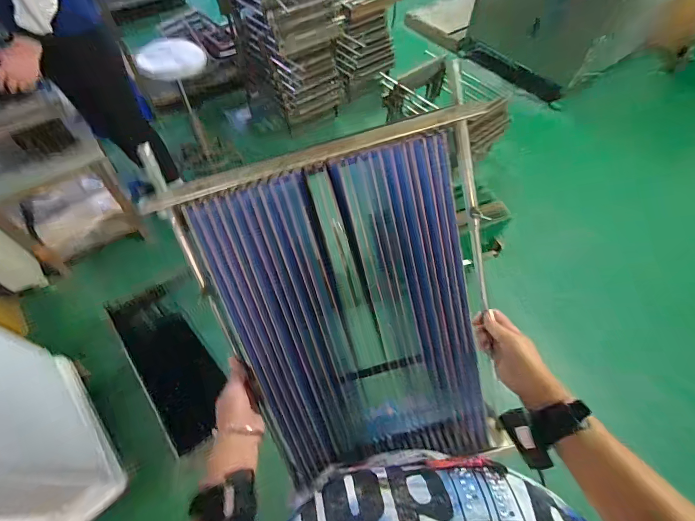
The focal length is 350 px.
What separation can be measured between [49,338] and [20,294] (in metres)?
0.194

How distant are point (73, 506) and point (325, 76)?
6.909 feet

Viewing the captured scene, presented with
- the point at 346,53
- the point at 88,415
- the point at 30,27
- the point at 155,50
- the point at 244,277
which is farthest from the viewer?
the point at 346,53

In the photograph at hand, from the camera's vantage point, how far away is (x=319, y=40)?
1.794 meters

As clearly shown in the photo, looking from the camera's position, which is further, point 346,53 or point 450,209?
point 346,53

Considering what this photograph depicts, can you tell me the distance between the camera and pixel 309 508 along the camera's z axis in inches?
10.78

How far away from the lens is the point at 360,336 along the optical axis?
496 mm

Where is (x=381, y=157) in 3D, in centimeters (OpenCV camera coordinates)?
(4.0, -12.0, 41.2)

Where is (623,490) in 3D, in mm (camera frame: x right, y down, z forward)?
(300, 250, 384)

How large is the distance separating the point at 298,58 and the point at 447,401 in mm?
1835

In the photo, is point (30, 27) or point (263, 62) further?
point (263, 62)

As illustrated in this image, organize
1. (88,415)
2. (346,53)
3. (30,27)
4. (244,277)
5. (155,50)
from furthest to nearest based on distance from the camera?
(346,53), (155,50), (88,415), (30,27), (244,277)

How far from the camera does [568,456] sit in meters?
0.431

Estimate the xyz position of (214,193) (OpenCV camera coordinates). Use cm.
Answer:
(-15.3, -7.7, 40.6)

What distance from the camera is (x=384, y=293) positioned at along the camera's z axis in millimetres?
474

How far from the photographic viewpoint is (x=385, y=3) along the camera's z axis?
6.700ft

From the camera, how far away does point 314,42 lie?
1.791 m

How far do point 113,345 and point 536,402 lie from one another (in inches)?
61.24

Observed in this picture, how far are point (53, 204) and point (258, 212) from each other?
5.217ft

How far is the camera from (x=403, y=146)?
0.406m

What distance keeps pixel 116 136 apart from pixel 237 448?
68.43 inches

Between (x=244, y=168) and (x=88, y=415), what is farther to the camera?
(x=88, y=415)

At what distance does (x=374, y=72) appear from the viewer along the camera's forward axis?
7.287ft
